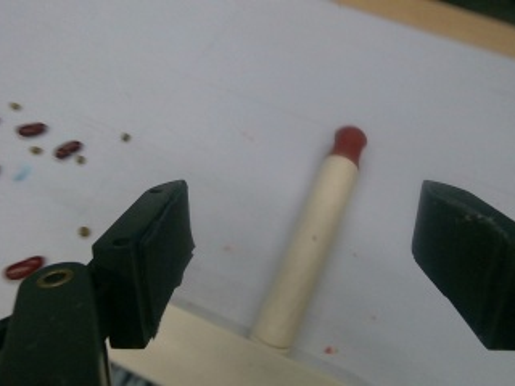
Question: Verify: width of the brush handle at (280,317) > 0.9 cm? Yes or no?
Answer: Yes.

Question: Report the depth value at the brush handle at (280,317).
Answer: Roughly 0.180 m.

